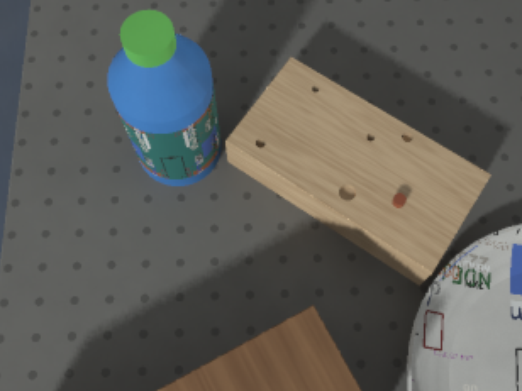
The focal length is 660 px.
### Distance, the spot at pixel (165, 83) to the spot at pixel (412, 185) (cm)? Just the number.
19.0

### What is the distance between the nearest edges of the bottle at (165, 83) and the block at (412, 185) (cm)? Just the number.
0.7

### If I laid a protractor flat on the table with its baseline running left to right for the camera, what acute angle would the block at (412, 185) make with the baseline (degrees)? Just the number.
35

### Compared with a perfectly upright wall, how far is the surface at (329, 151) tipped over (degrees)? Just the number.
90

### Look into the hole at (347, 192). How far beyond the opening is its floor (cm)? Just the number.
0.5

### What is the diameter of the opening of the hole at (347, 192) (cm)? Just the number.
1.2

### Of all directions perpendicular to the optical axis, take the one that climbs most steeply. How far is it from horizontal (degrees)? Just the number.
19

